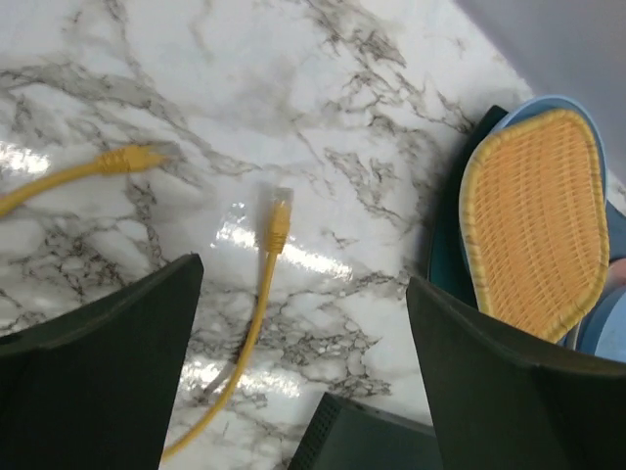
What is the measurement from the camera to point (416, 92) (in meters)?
0.299

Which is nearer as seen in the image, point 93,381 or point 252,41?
point 93,381

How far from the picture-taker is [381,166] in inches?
11.53

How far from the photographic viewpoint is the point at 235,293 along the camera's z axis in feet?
0.833

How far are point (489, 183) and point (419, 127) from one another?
7.0cm

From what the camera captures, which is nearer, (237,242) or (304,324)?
(237,242)

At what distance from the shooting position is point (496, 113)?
1.018 ft

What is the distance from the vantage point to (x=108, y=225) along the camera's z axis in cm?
21.2

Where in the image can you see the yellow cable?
(265, 284)

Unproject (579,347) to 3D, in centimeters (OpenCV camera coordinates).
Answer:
(32.0, 13.0, 45.9)

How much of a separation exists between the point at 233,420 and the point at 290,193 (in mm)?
163

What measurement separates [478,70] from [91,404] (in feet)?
1.195

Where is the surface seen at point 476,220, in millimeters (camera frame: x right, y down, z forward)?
(118, -14, 280)

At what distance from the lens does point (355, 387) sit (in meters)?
0.318

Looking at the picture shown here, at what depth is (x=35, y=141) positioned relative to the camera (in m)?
0.188

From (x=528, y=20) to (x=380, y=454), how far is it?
38.1cm

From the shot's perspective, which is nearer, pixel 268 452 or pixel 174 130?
pixel 174 130

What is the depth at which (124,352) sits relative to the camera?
0.096m
